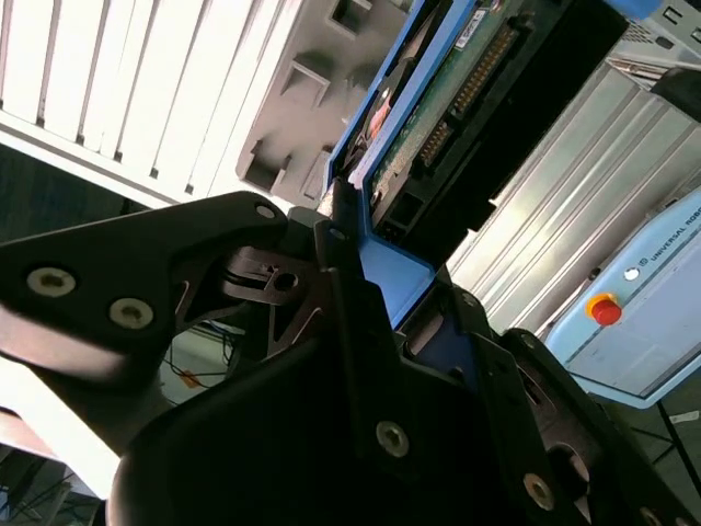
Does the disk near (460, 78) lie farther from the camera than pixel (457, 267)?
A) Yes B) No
B) No
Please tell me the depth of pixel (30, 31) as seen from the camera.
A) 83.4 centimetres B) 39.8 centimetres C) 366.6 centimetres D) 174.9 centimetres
B) 39.8 centimetres
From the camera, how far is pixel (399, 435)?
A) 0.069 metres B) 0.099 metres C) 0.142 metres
A) 0.069 metres
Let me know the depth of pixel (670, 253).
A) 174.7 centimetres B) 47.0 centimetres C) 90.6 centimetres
B) 47.0 centimetres
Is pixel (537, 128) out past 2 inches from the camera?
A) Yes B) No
A) Yes
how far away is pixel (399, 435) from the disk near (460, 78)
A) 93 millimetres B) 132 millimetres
A) 93 millimetres
